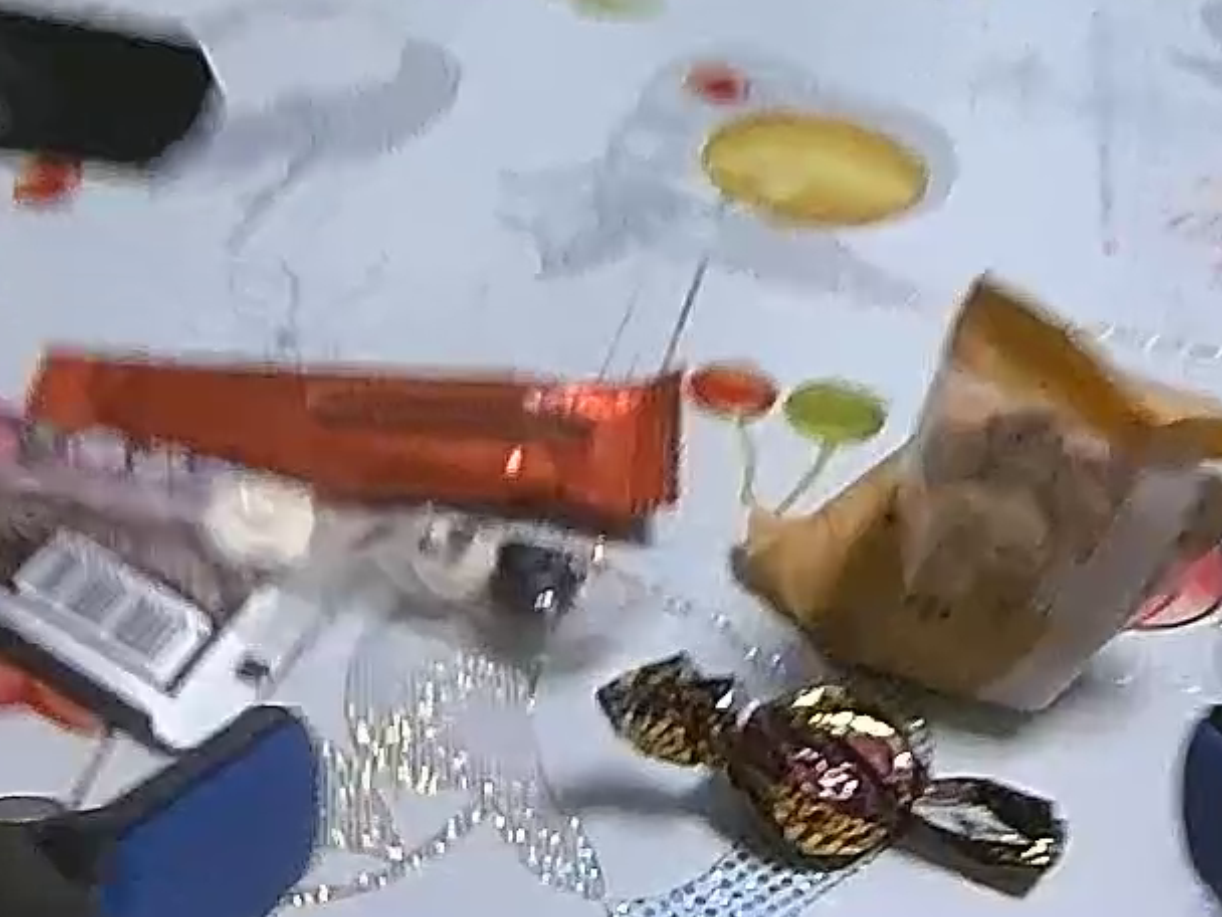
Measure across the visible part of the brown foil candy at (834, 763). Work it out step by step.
Real span: about 2.4 cm
Endpoints: (786, 850), (868, 705)
Apparent span = sqrt((868 - 786)^2 + (850 - 705)^2) = 167 px
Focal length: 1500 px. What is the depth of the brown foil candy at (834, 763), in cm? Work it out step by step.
Distance from the camera = focal length * real span / apparent span = 1500 * 2.4 / 167 = 21.6 cm
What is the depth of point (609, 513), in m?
0.260
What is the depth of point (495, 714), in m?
0.223
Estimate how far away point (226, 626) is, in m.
0.224
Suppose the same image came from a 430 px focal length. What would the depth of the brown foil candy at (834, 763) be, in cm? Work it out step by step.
Distance from the camera = focal length * real span / apparent span = 430 * 2.4 / 167 = 6.2 cm
